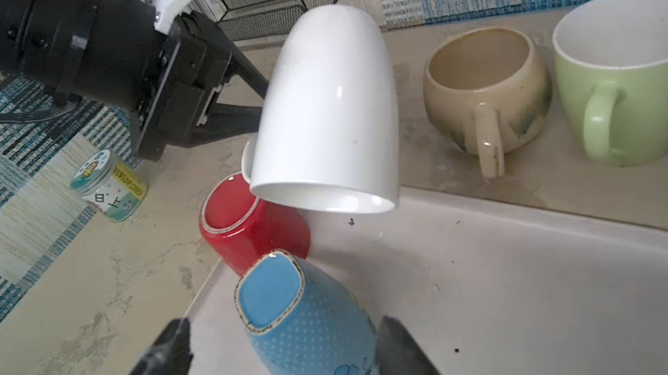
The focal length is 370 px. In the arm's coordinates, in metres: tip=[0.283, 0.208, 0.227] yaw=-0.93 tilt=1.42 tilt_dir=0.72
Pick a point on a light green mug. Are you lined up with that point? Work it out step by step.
Light green mug: pixel (635, 43)
Going straight down, the gripper lands: below the picture
Gap right in the picture: about 0.229 m
Gap up in the picture: about 0.218 m
Picture right, in the arm's axes = (cos(yaw), sin(yaw)) = (cos(-0.93), sin(-0.93)) = (0.598, -0.802)
Picture up, in the arm's axes = (-sin(yaw), cos(yaw)) = (0.802, 0.598)
Move = gap right * picture right + gap up * picture up = 0.229 * (0.598, -0.802) + 0.218 * (0.802, 0.598) = (0.312, -0.053) m
Goal = tip + move = (0.283, 0.208) + (0.312, -0.053) = (0.595, 0.155) m
Distance to move = sqrt(0.312^2 + (-0.053)^2) = 0.316 m
Lined up (within 0.02 m)? 0.316 >= 0.02, so no
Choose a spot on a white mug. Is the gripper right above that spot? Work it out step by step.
White mug: pixel (320, 156)
Going straight down, the gripper lands: below the picture
Gap right in the picture: about 0.008 m
Gap up in the picture: about 0.090 m
Picture right, in the arm's axes = (cos(yaw), sin(yaw)) = (cos(-0.93), sin(-0.93)) = (0.598, -0.802)
Picture up, in the arm's axes = (-sin(yaw), cos(yaw)) = (0.802, 0.598)
Move = gap right * picture right + gap up * picture up = 0.008 * (0.598, -0.802) + 0.090 * (0.802, 0.598) = (0.077, 0.047) m
Goal = tip + move = (0.283, 0.208) + (0.077, 0.047) = (0.360, 0.255) m
Distance to move = sqrt(0.077^2 + 0.047^2) = 0.090 m
Lined up (within 0.02 m)? 0.090 >= 0.02, so no
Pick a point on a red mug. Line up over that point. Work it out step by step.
Red mug: pixel (248, 226)
Going straight down, the gripper lands: below the picture
Gap right in the picture: about -0.104 m
Gap up in the picture: about 0.175 m
Picture right, in the arm's axes = (cos(yaw), sin(yaw)) = (cos(-0.93), sin(-0.93)) = (0.598, -0.802)
Picture up, in the arm's axes = (-sin(yaw), cos(yaw)) = (0.802, 0.598)
Move = gap right * picture right + gap up * picture up = -0.104 * (0.598, -0.802) + 0.175 * (0.802, 0.598) = (0.078, 0.188) m
Goal = tip + move = (0.283, 0.208) + (0.078, 0.188) = (0.361, 0.396) m
Distance to move = sqrt(0.078^2 + 0.188^2) = 0.204 m
Lined up already (within 0.02 m)? 0.204 >= 0.02, so no
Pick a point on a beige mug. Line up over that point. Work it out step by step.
Beige mug: pixel (483, 64)
Going straight down, the gripper lands: below the picture
Gap right in the picture: about 0.142 m
Gap up in the picture: about 0.279 m
Picture right, in the arm's axes = (cos(yaw), sin(yaw)) = (cos(-0.93), sin(-0.93)) = (0.598, -0.802)
Picture up, in the arm's axes = (-sin(yaw), cos(yaw)) = (0.802, 0.598)
Move = gap right * picture right + gap up * picture up = 0.142 * (0.598, -0.802) + 0.279 * (0.802, 0.598) = (0.309, 0.053) m
Goal = tip + move = (0.283, 0.208) + (0.309, 0.053) = (0.592, 0.261) m
Distance to move = sqrt(0.309^2 + 0.053^2) = 0.314 m
Lined up already (within 0.02 m)? 0.314 >= 0.02, so no
